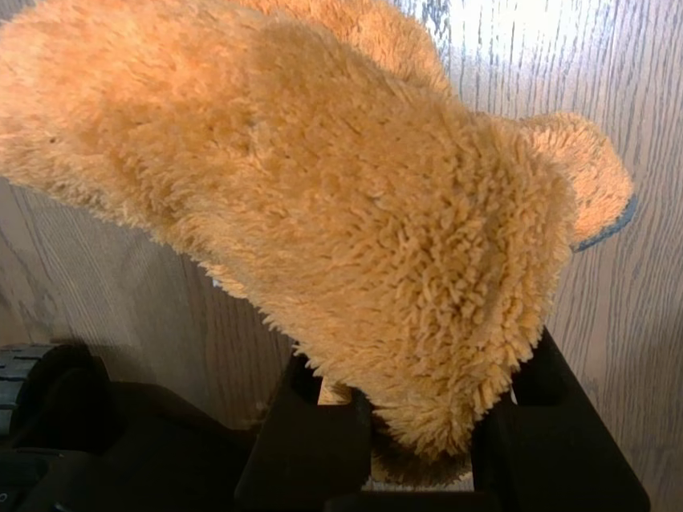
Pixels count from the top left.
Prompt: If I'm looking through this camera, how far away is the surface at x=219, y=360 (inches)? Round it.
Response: 21 inches

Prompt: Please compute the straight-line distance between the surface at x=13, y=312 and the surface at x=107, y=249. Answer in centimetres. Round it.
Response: 14 centimetres

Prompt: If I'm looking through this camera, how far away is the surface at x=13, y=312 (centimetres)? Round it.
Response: 55 centimetres

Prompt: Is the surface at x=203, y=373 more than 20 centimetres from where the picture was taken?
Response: yes

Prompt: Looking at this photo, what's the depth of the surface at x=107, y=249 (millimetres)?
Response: 505 millimetres

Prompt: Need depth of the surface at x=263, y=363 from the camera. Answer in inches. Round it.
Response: 21 inches

